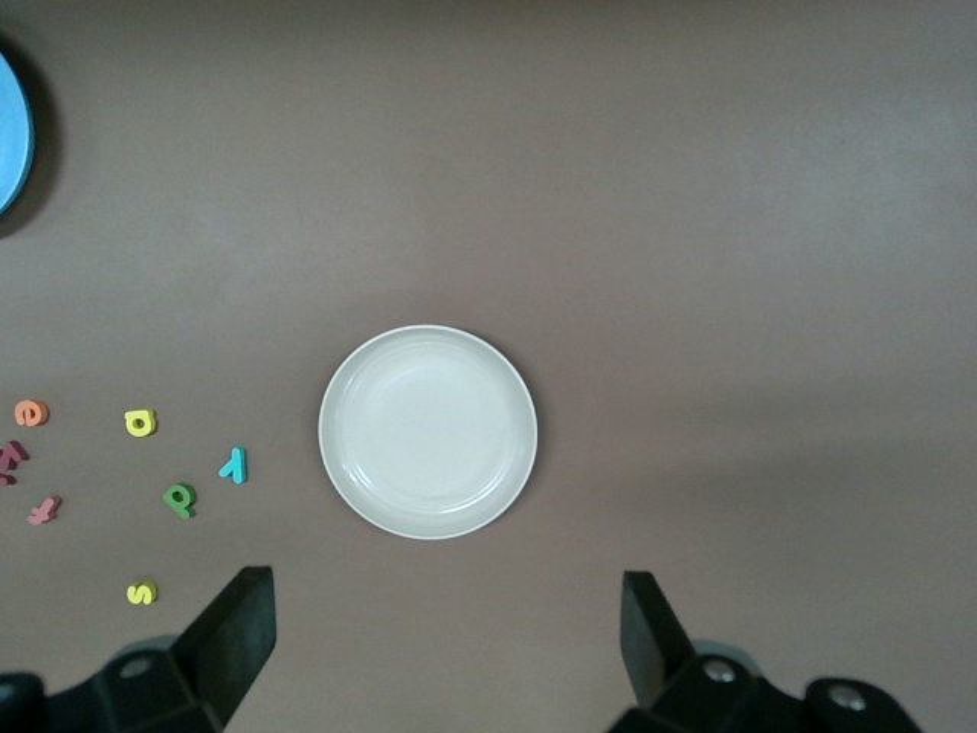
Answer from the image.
Need to know: does aligning with the beige plate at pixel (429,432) require a leftward move of the jaws?
(A) Yes
(B) No
A
How far ahead along the tool axis is the beige plate from the TCP?
(A) 15.2 inches
(B) 31.2 inches
A
